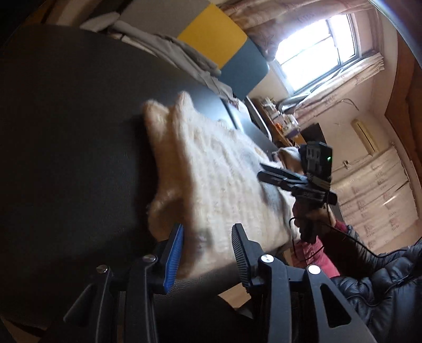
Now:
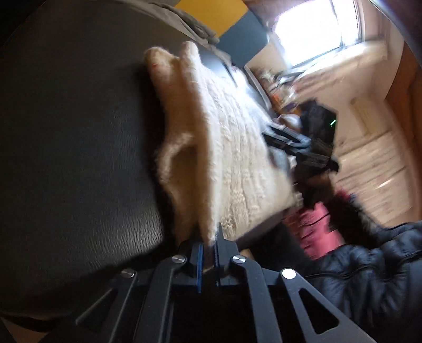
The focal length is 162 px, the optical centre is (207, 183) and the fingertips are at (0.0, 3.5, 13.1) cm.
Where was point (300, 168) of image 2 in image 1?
[299, 203]
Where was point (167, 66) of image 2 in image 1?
[161, 121]
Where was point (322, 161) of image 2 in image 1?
[319, 196]
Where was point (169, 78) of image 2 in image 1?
[161, 134]
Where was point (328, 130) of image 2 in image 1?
[324, 166]
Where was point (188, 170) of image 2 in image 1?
[179, 220]
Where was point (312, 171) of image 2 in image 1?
[311, 205]
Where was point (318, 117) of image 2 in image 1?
[314, 156]
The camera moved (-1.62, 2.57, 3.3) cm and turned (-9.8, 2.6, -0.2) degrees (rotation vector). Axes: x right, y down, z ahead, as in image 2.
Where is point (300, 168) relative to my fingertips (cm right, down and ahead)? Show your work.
In image 1: (299, 203)
Lens distortion: too large to triangulate
Depth by eye ≈ 25.9 cm
Right of the camera ≈ 17.0 cm
Down from the camera ≈ -2.7 cm
Offset = (right, down, depth) - fingertips = (17.0, -2.7, 25.9) - (0.0, 3.5, 13.1) = (17.0, -6.2, 12.8) cm
Would closing now pinch that exact spot? no
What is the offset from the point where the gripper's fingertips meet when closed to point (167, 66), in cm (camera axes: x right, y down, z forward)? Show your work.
In image 1: (161, 121)
Lens distortion: too large to triangulate
Depth by eye ≈ 12.9 cm
Right of the camera ≈ -4.0 cm
Down from the camera ≈ -11.9 cm
Offset = (right, down, depth) - fingertips = (-4.0, -11.9, 12.9) - (0.0, 3.5, 13.1) = (-4.0, -15.4, -0.2) cm
Would closing now pinch that exact spot? no
